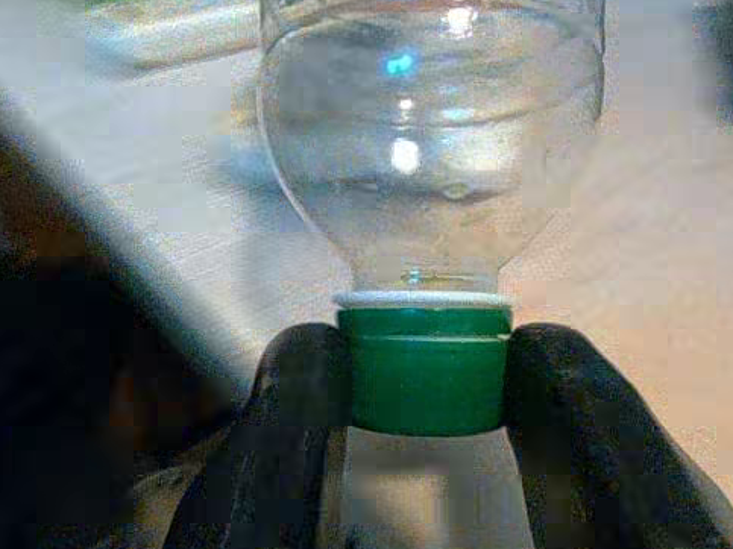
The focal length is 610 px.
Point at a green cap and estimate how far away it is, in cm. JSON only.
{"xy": [428, 366], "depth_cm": 9.0}
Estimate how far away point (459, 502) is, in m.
0.115
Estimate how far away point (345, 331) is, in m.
0.097
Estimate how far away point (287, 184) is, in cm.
11.3
